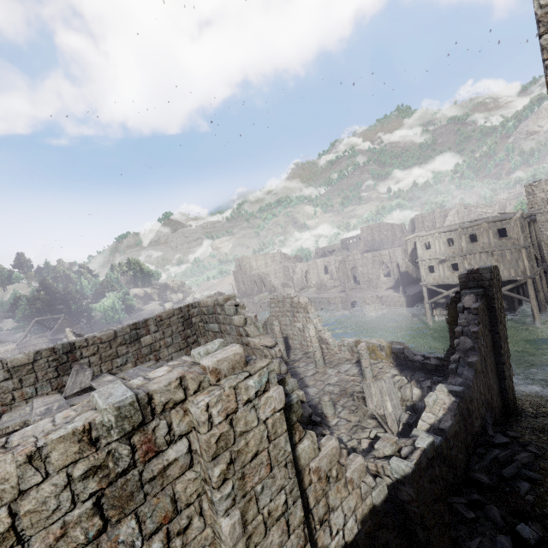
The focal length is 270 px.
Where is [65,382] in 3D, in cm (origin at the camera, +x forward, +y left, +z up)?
(1033, 786, -408)

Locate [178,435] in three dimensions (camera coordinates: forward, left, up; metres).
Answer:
(3.42, 1.19, -2.01)

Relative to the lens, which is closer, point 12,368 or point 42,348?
point 12,368

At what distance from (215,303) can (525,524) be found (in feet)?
39.8

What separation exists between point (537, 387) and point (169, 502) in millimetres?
21618

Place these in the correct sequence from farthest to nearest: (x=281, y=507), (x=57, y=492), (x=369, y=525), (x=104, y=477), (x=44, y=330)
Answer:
(x=44, y=330)
(x=369, y=525)
(x=281, y=507)
(x=104, y=477)
(x=57, y=492)

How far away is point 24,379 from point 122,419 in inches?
392

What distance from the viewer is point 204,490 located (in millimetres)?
3564

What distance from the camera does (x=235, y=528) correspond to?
342 cm

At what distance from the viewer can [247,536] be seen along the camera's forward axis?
140 inches

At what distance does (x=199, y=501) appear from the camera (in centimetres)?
352

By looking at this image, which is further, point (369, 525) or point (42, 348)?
point (42, 348)

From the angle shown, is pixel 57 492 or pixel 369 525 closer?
pixel 57 492

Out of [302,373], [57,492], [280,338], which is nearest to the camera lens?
[57,492]

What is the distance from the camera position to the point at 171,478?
3.32 meters

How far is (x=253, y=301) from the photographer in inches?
2936

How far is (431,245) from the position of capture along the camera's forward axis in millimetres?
30891

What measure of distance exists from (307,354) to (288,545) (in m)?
18.5

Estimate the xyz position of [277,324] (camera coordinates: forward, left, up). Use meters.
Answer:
(21.17, -0.30, -3.87)

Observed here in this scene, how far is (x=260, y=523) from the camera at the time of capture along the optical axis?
3.72m

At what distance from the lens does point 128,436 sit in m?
3.08

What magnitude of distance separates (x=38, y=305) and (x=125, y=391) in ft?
283

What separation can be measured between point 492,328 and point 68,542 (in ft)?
51.6
